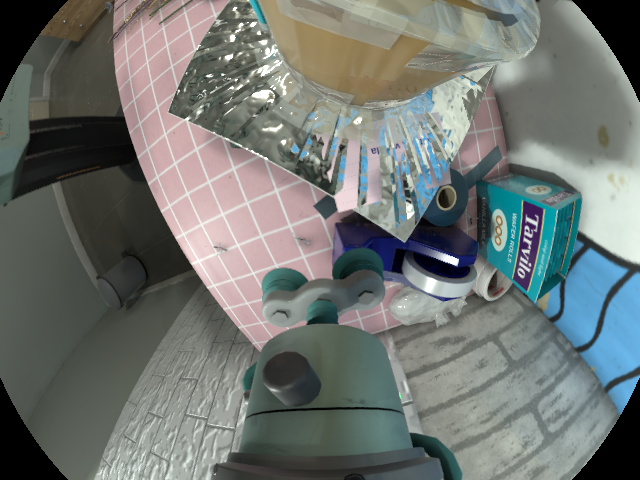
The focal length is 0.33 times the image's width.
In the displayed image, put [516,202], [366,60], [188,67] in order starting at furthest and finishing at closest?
[516,202], [188,67], [366,60]

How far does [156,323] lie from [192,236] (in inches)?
31.31

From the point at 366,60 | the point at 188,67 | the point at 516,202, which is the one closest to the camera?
the point at 366,60

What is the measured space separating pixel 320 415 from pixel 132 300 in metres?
1.922

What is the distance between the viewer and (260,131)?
16.8cm

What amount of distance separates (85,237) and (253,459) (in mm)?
2391

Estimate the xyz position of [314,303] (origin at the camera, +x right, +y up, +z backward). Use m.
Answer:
(-0.003, -0.032, -0.102)

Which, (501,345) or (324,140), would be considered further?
(501,345)

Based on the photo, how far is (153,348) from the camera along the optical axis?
533 millimetres

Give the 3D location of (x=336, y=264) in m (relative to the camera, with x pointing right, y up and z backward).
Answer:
(0.010, -0.015, -0.125)

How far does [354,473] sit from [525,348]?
1.279 ft

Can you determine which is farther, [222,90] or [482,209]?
[482,209]

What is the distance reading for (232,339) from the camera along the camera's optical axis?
0.484 meters

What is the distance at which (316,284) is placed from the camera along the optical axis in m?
0.106

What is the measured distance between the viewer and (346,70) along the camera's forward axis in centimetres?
8.7

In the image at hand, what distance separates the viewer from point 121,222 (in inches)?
40.35

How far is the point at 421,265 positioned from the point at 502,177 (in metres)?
0.216

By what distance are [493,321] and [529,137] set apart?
0.312 meters

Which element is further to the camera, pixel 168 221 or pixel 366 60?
pixel 168 221

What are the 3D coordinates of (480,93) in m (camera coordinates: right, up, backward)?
(0.179, 0.163, -0.144)

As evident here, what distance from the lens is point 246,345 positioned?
0.449m

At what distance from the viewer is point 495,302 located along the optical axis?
0.972 ft

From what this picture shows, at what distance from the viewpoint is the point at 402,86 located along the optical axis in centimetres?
9.6
